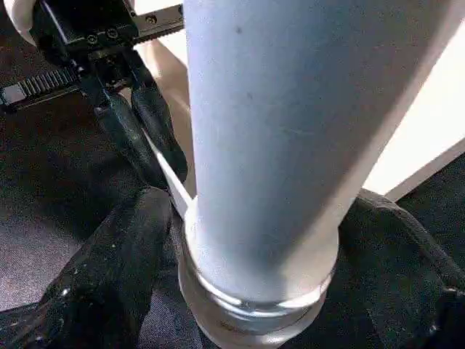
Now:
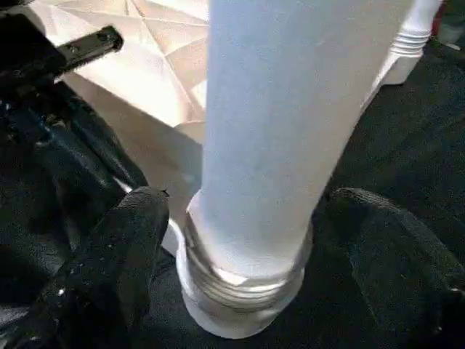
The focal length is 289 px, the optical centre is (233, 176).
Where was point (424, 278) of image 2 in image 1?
on the gripper
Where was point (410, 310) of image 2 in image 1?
on the gripper
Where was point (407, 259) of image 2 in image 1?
on the gripper
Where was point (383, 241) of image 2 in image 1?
on the gripper
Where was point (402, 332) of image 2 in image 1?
on the gripper
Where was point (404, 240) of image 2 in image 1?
on the gripper
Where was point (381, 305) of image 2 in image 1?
on the gripper
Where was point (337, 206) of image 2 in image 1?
on the gripper
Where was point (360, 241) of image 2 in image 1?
on the gripper
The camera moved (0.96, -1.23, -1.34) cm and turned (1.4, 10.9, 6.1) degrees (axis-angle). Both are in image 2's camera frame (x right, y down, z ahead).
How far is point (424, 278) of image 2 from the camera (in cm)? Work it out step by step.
Same point in image 1: it moves with the camera, so can't triangulate
Estimated depth: about 6.1 cm
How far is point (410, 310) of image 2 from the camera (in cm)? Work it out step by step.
Same point in image 1: it moves with the camera, so can't triangulate
Estimated depth: about 6.3 cm
